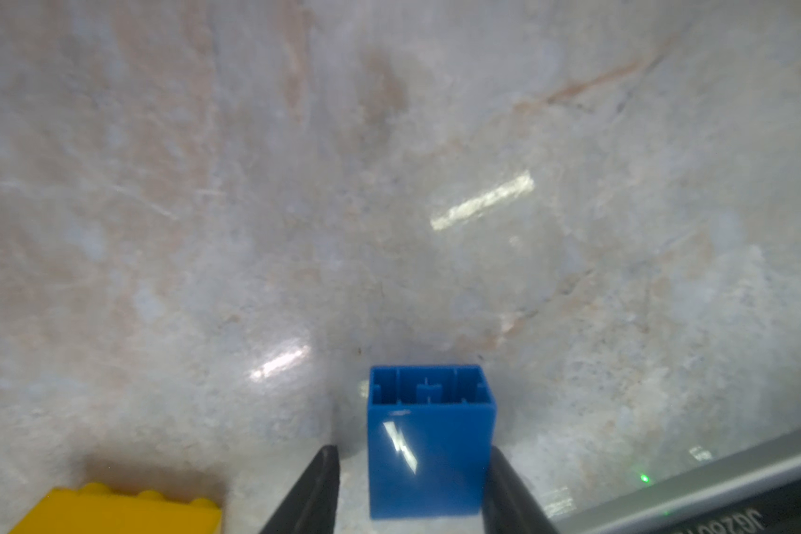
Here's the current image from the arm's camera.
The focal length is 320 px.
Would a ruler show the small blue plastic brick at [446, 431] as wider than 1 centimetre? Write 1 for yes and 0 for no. 1
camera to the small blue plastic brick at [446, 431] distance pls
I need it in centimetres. 7.8 centimetres from the camera.
